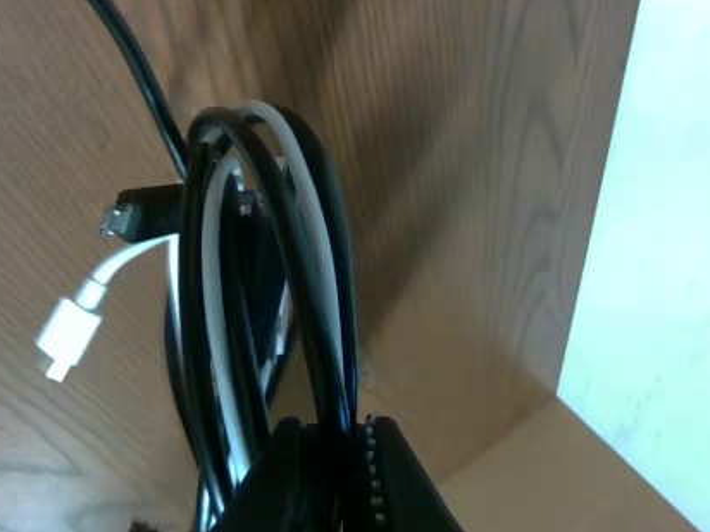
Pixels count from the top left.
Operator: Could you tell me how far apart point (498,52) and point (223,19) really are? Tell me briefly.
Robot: The distance from point (498,52) to point (223,19) is 19.8 centimetres.
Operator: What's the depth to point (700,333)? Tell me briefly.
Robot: The depth of point (700,333) is 59.2 centimetres.
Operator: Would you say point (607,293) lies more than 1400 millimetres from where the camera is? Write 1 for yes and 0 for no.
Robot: 0
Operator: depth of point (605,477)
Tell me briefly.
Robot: The distance between the lens and point (605,477) is 90.6 centimetres.
